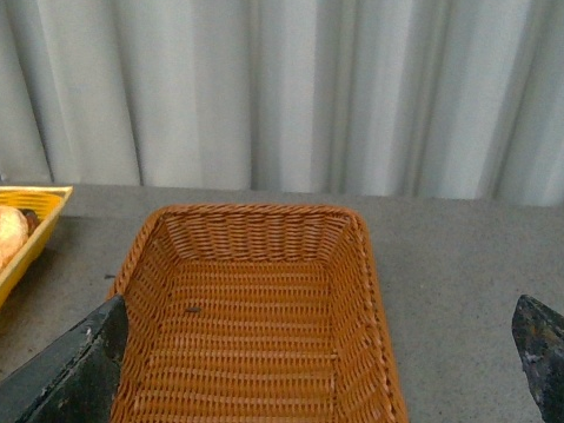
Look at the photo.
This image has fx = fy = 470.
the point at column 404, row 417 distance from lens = 12.5 in
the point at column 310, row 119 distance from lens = 25.9 in
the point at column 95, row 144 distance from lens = 26.9 in
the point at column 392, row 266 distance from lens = 22.2 in
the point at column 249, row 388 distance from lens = 15.8 in
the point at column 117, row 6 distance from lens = 23.6 in
